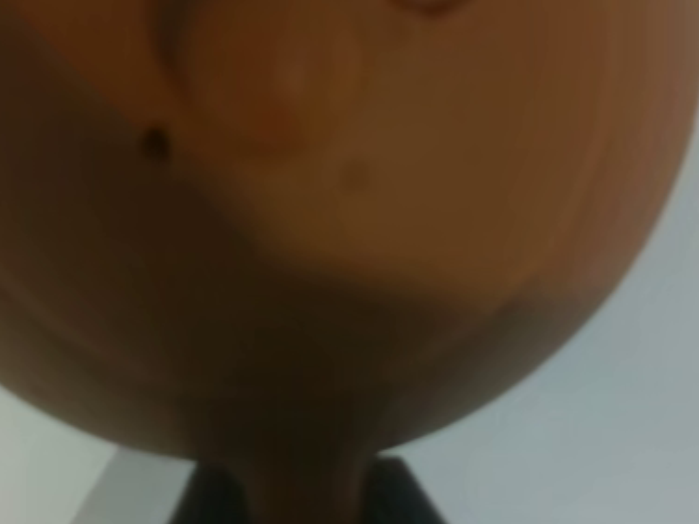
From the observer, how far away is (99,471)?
0.456 m

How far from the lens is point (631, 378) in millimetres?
387

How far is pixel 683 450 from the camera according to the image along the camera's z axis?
40.9cm

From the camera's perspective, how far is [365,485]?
10.9 cm

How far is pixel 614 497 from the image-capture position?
0.416m

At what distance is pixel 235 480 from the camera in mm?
110
